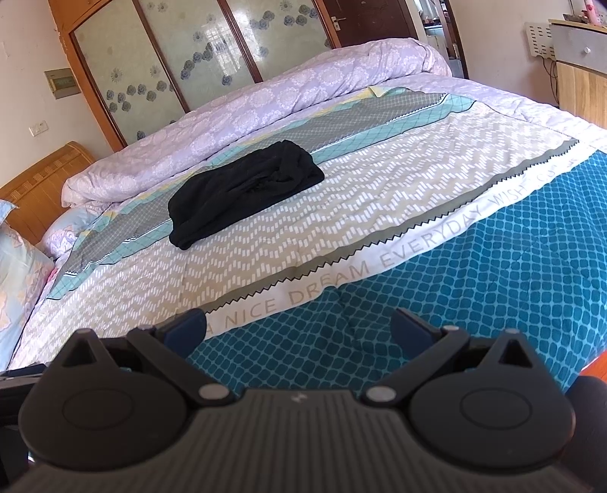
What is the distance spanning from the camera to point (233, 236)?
43.3 cm

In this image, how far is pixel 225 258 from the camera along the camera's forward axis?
0.392 meters

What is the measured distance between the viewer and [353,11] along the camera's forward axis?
1.769m

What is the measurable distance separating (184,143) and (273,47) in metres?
1.364

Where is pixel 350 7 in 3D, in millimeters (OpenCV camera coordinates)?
(460, -2001, 1743)

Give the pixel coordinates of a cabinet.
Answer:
(581,65)

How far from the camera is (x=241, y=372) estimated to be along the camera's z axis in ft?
0.737

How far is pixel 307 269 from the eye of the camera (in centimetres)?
30.9

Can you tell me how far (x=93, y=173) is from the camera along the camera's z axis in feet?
3.440

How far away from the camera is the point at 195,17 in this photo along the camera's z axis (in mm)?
1549

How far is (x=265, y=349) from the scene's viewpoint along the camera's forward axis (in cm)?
24.0

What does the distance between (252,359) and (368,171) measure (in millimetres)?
335

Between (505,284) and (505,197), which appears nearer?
(505,284)

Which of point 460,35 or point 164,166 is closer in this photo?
point 164,166

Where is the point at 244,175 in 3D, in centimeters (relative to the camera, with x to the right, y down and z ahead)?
(-8.8, -11.7, 46.4)

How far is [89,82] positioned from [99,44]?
342 mm

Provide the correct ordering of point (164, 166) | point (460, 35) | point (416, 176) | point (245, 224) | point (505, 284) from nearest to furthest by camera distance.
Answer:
point (505, 284) → point (416, 176) → point (245, 224) → point (164, 166) → point (460, 35)

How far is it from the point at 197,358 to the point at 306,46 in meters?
2.259
